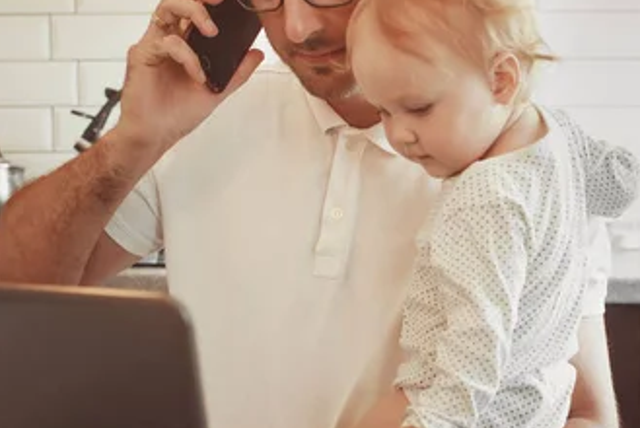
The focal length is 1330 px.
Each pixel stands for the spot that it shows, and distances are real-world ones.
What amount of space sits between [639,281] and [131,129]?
118 centimetres

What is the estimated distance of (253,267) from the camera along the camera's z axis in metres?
1.56

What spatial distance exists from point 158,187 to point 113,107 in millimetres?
1361

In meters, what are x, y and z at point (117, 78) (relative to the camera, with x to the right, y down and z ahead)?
(-0.46, -0.31, 3.03)

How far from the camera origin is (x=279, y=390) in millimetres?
1516

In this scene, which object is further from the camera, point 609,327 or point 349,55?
point 609,327

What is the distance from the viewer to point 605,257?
1568 mm

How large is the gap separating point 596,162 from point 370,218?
266mm

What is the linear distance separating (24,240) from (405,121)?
49 centimetres

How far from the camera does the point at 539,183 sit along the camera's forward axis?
1.34 metres

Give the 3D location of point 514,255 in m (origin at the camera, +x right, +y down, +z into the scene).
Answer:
(0.19, 0.04, 1.29)

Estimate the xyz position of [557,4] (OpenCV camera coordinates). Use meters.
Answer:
(0.52, -0.46, 2.90)

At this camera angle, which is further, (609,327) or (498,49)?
(609,327)

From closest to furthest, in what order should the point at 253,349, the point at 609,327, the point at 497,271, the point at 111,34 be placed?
the point at 497,271, the point at 253,349, the point at 609,327, the point at 111,34

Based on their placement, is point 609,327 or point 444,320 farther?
point 609,327

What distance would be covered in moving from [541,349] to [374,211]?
28 cm

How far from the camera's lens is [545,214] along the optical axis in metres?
1.34

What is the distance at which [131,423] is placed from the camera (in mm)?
651

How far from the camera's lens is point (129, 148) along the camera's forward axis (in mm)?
1502

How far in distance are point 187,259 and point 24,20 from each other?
163 cm

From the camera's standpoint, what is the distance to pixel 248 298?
61.1 inches

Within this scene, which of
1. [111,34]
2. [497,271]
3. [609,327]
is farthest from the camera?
[111,34]

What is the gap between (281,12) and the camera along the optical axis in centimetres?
148
